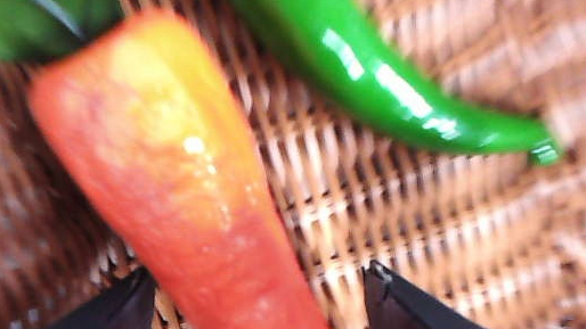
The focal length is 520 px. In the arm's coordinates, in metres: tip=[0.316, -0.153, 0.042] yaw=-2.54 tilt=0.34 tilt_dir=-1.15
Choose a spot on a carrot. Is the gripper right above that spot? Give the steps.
Carrot: at (197, 231)
Where the gripper would land: (256, 262)
Offset right in the image: about -0.014 m
Offset up in the image: about 0.015 m
Image right, in the arm's axes = (cos(yaw), sin(yaw)) = (cos(-2.54), sin(-2.54)) = (-0.824, -0.566)
Image up, in the arm's axes = (-sin(yaw), cos(yaw)) = (0.566, -0.824)
Move = offset right * image right + offset up * image up = -0.014 * (-0.824, -0.566) + 0.015 * (0.566, -0.824) = (0.020, -0.004) m
Goal = tip + move = (0.316, -0.153) + (0.020, -0.004) = (0.336, -0.157) m
Distance to move = sqrt(0.020^2 + (-0.004)^2) = 0.02040 m
Lined up (within 0.02 m)? 0.02040 >= 0.02, so no
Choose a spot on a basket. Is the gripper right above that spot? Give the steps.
Basket: at (436, 210)
Where the gripper would land: (256, 262)
Offset right in the image: about 0.055 m
Offset up in the image: about 0.015 m
Image right, in the arm's axes = (cos(yaw), sin(yaw)) = (cos(-2.54), sin(-2.54)) = (-0.824, -0.566)
Image up, in the arm's axes = (-sin(yaw), cos(yaw)) = (0.566, -0.824)
Move = offset right * image right + offset up * image up = 0.055 * (-0.824, -0.566) + 0.015 * (0.566, -0.824) = (-0.037, -0.043) m
Goal = tip + move = (0.316, -0.153) + (-0.037, -0.043) = (0.279, -0.196) m
Distance to move = sqrt((-0.037)^2 + (-0.043)^2) = 0.057 m
Lined up (within 0.02 m)? 0.057 >= 0.02, so no
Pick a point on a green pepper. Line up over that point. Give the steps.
Green pepper: at (344, 50)
Where the gripper would land: (256, 262)
Offset right in the image: about 0.021 m
Offset up in the image: about 0.057 m
Image right, in the arm's axes = (cos(yaw), sin(yaw)) = (cos(-2.54), sin(-2.54)) = (-0.824, -0.566)
Image up, in the arm's axes = (-sin(yaw), cos(yaw)) = (0.566, -0.824)
Move = offset right * image right + offset up * image up = 0.021 * (-0.824, -0.566) + 0.057 * (0.566, -0.824) = (0.015, -0.059) m
Goal = tip + move = (0.316, -0.153) + (0.015, -0.059) = (0.331, -0.212) m
Distance to move = sqrt(0.015^2 + (-0.059)^2) = 0.061 m
Lined up before the move (within 0.02 m)? 0.061 >= 0.02, so no
